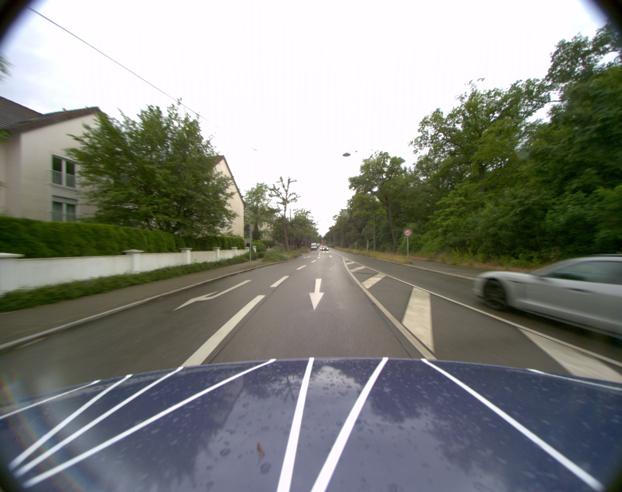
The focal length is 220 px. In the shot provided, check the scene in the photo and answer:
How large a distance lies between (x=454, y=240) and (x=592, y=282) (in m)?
17.6

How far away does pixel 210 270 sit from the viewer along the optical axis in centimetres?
1443

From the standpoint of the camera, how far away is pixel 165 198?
14960mm

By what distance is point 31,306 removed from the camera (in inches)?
220

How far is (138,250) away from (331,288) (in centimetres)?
908

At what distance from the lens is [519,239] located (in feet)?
46.7

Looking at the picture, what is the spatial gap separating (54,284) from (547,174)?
23.9 metres

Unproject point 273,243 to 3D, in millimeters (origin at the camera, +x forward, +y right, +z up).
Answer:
(38735, -6856, 812)

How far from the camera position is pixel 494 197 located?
73.8 feet

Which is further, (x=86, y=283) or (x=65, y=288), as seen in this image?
(x=86, y=283)

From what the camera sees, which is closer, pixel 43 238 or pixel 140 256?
pixel 43 238

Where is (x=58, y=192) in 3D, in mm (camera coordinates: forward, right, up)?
(14484, -16843, 3700)

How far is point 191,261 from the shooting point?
13727mm

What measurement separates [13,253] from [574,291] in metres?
13.1

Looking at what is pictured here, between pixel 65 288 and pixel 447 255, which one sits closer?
pixel 65 288

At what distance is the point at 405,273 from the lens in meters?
12.4

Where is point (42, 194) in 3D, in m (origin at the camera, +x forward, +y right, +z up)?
(13.72, -16.97, 3.40)

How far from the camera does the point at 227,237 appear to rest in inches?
839

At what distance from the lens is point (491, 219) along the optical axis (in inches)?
602

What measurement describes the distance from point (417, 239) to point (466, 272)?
16.9m

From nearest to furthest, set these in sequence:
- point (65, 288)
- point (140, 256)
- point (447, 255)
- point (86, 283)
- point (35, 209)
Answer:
point (65, 288) → point (86, 283) → point (140, 256) → point (35, 209) → point (447, 255)

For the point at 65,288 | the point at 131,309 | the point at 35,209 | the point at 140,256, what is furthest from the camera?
the point at 35,209

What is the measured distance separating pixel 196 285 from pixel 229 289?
66.2 inches
